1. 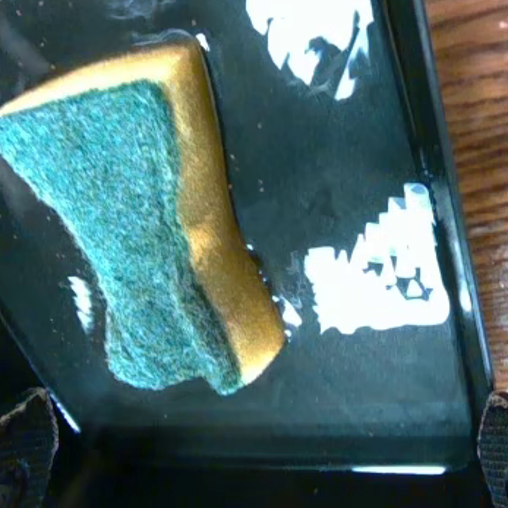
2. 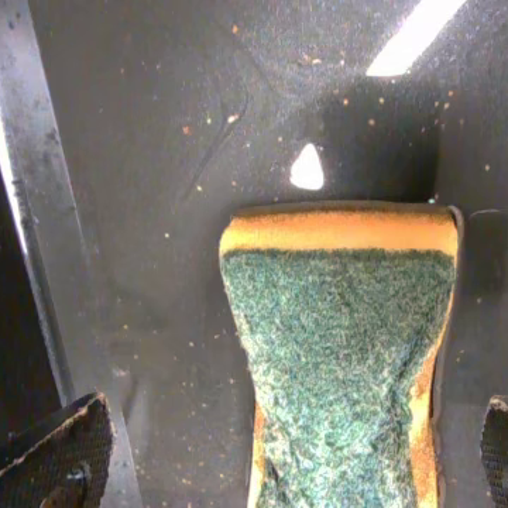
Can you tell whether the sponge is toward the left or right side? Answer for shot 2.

Right

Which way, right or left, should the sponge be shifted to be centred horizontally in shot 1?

Right

